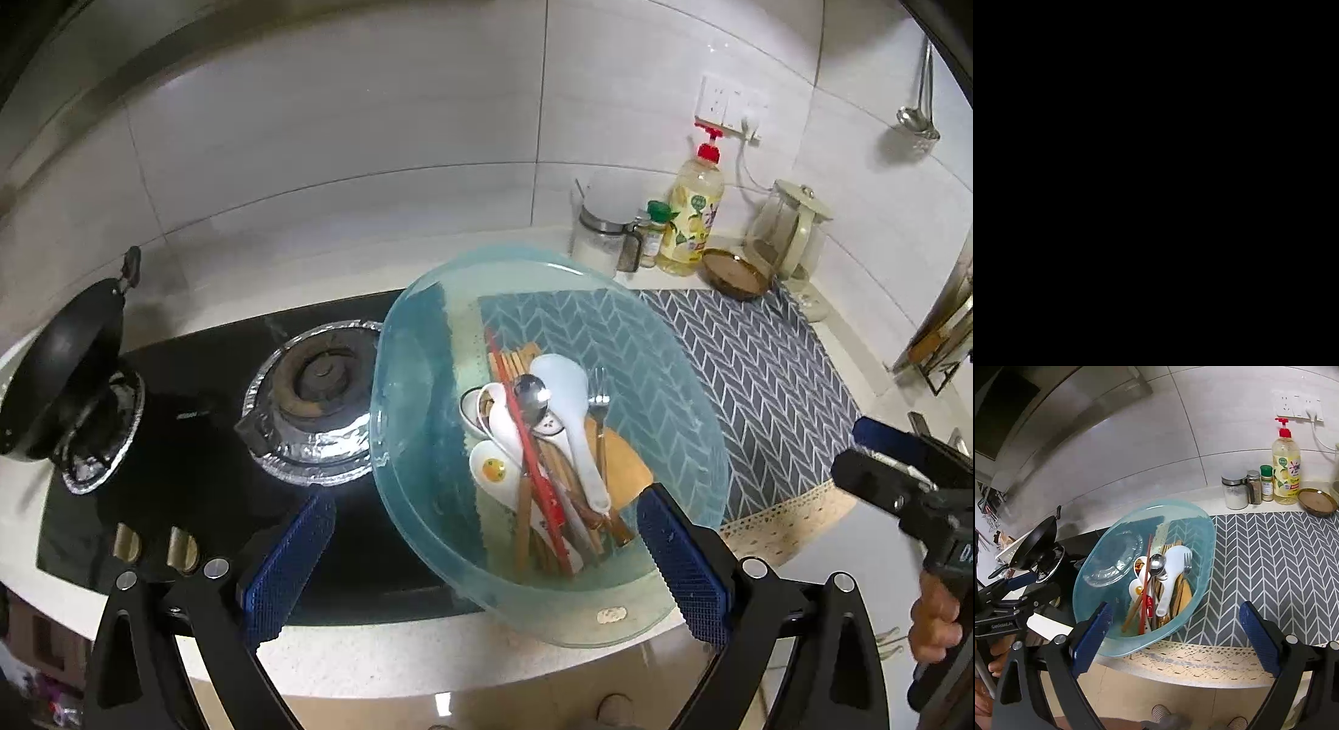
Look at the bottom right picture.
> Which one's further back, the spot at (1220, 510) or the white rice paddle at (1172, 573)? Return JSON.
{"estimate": "spot at (1220, 510)"}
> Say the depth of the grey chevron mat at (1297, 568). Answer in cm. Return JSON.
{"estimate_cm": 26.7}
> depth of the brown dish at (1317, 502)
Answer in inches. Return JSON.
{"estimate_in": 13.5}
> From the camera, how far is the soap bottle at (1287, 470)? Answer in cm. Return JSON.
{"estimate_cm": 33.2}
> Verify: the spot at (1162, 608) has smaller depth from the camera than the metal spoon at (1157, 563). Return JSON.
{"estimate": true}
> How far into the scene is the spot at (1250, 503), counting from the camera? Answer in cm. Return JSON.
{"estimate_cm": 46.5}
